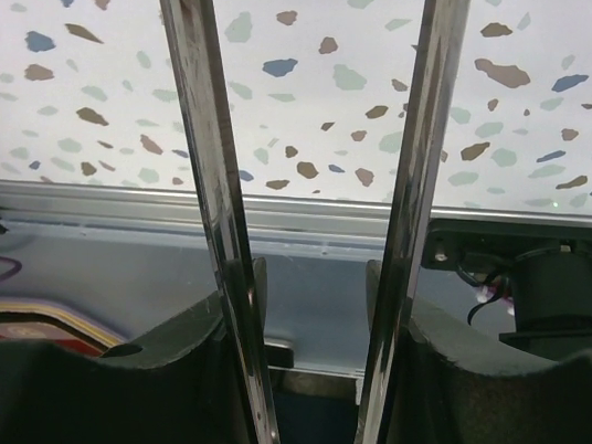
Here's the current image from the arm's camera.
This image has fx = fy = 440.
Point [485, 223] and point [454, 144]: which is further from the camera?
point [485, 223]
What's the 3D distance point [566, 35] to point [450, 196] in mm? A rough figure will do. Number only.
134
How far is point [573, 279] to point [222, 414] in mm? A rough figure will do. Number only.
309
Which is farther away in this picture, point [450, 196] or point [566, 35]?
point [450, 196]
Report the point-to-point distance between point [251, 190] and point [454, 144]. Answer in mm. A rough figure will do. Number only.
154
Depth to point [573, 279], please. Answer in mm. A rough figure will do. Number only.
303
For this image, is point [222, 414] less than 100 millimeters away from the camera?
Yes
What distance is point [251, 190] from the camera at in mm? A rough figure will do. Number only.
338
